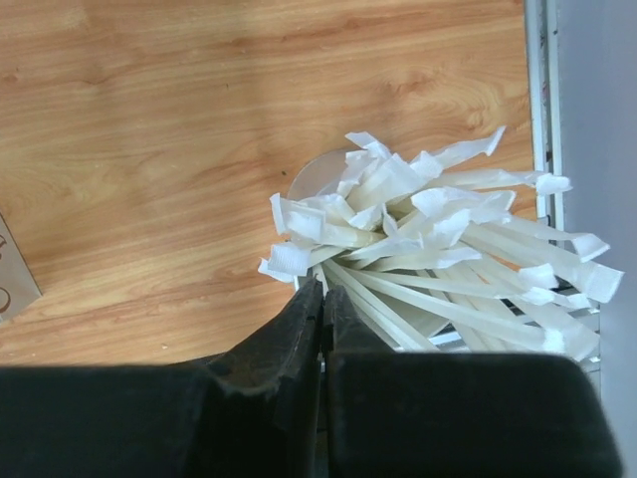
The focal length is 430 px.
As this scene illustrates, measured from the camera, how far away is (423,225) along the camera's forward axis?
0.519ft

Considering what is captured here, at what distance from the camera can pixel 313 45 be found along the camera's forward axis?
34.1 centimetres

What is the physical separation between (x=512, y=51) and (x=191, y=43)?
0.265 meters

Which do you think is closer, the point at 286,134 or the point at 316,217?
the point at 316,217

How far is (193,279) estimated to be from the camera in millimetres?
382

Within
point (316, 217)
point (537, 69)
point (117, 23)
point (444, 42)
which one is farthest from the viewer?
point (537, 69)

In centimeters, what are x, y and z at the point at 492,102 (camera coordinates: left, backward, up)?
(-15.2, -36.4, 12.0)

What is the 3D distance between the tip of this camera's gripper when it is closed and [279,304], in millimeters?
252

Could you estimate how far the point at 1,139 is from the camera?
34.0 cm

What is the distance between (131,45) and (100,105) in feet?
0.171

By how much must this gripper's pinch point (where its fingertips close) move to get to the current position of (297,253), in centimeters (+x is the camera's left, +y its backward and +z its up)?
(1.0, -0.7, 1.2)

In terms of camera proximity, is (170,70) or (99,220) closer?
(170,70)

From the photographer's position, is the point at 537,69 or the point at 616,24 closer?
the point at 616,24

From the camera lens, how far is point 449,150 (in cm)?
16.1

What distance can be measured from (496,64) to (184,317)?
352 millimetres

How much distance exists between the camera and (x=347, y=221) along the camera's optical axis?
0.161 meters

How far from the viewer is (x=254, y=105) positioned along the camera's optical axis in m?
0.349

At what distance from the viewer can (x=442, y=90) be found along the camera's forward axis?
0.358 metres

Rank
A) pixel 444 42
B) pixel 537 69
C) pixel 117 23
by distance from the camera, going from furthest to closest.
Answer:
pixel 537 69, pixel 444 42, pixel 117 23

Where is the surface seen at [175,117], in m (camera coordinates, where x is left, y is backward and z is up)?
(0.113, -0.346, 0.097)

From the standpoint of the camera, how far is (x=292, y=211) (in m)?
0.157

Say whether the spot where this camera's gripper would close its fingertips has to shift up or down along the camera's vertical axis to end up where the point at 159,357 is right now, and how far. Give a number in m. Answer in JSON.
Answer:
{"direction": "down", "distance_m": 0.091}

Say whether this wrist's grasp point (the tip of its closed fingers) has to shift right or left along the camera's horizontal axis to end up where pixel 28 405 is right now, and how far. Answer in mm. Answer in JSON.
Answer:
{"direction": "left", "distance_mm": 24}

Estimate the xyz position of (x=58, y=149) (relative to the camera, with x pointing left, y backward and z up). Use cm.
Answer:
(20.5, -34.5, 7.0)

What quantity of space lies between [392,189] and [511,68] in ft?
0.916

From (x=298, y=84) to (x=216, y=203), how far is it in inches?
4.73

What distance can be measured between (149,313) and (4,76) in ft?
0.702
